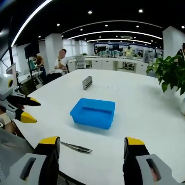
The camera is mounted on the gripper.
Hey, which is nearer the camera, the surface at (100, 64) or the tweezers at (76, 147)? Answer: The tweezers at (76, 147), I think.
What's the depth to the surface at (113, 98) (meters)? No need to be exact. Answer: It's roughly 0.48 m from the lens.
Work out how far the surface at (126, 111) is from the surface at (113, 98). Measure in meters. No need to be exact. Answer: I'd say 0.13 m.
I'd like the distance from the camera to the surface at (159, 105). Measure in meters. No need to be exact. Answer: I'd say 0.37 m.
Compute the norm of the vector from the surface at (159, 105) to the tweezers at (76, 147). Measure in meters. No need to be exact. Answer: approx 0.50 m
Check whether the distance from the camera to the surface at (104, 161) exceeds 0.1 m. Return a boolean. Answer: True
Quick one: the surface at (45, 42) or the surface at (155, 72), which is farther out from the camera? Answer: Farther: the surface at (45, 42)
